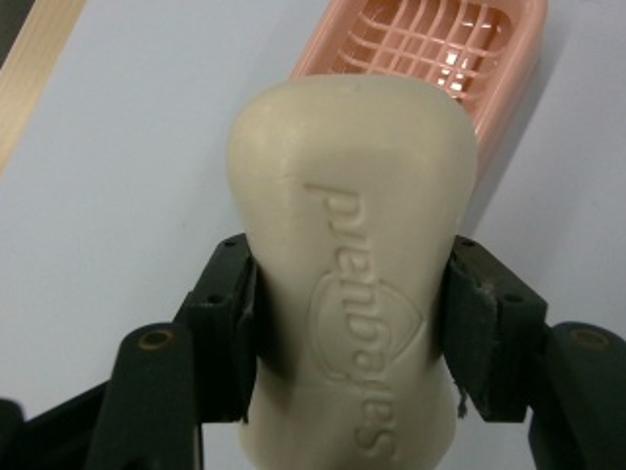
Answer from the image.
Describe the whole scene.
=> Two black gripper jaws hold a cream bar of soap embossed with the word Safeguard in the middle of the view. Behind it, a shiny pink dish with a grid of slots sits on a plain, pale surface. A strip of light wood runs along the upper left corner.
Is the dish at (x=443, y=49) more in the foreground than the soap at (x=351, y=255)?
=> No.
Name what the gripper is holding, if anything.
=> A cream bar of soap
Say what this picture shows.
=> A black gripper holds a cream Safeguard soap bar over a pale surface, with a pink slotted dish just behind it.
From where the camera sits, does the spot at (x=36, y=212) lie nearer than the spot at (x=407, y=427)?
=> No.
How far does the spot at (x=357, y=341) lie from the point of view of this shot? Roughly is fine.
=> About 3 inches.
